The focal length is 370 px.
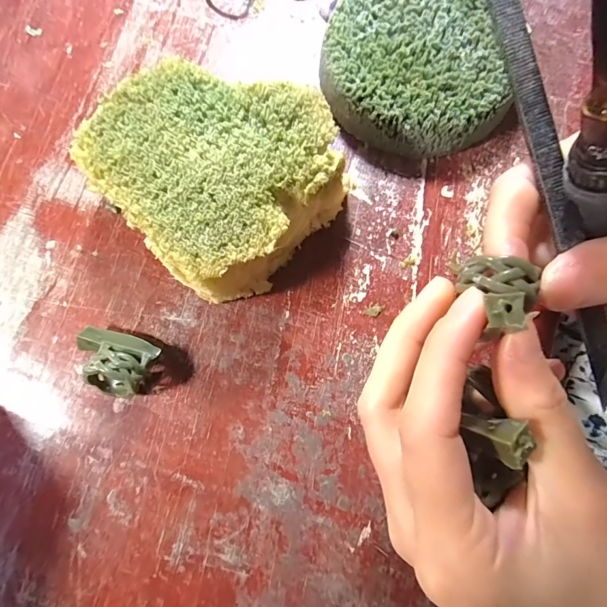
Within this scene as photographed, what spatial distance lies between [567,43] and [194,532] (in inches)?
13.03

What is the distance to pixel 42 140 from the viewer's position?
20.6cm

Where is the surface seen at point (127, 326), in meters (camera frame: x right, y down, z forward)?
(-0.089, 0.012, 0.185)

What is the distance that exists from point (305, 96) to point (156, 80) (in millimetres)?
67

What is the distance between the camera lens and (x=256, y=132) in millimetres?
161

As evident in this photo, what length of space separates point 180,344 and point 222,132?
0.332ft

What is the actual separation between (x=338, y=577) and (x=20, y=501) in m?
0.150

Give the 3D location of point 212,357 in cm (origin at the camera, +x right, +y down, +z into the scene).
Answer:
(-4.5, 2.7, 18.1)

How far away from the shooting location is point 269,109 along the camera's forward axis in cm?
16.0

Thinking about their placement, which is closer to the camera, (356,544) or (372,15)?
(356,544)

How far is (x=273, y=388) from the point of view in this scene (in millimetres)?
178

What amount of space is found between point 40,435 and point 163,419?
5.9 centimetres

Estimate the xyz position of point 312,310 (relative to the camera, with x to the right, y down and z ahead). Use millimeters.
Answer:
(5, 3, 186)

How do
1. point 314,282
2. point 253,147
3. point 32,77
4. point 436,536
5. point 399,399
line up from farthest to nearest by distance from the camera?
point 32,77
point 314,282
point 253,147
point 399,399
point 436,536

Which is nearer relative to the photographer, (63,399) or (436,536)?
(436,536)

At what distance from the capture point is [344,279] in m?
0.189

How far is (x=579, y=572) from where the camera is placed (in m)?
0.096

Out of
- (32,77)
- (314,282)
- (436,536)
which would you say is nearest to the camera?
(436,536)

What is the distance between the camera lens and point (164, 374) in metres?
0.180

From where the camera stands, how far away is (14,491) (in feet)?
0.560

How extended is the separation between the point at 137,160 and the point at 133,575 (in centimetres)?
18.3

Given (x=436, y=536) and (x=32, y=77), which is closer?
(x=436, y=536)

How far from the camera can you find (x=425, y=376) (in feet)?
0.342
